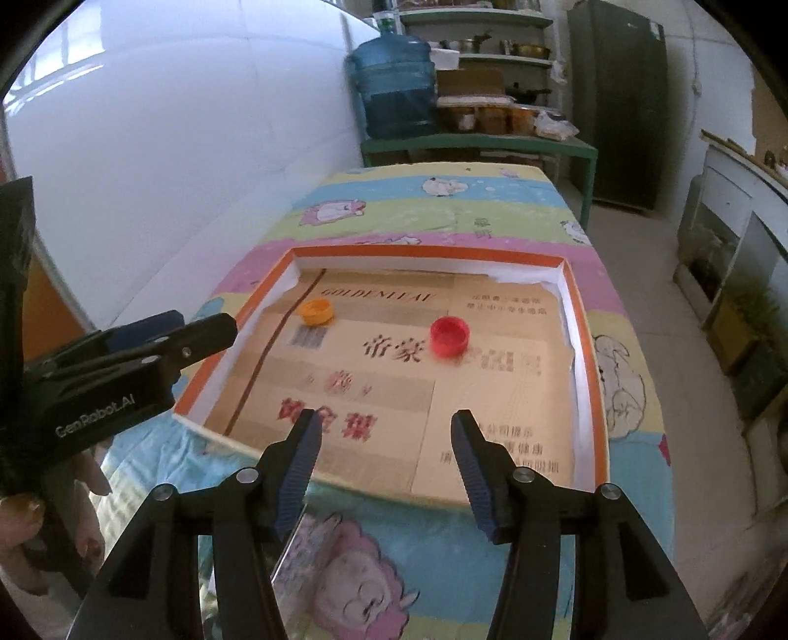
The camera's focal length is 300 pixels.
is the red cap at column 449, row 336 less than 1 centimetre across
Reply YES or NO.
NO
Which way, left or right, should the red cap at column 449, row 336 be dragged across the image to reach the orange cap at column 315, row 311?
left
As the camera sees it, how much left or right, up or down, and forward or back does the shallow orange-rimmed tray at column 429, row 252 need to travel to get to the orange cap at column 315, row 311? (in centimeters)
10.5 centimetres to the left / 6.1 centimetres down / 2.7 centimetres back
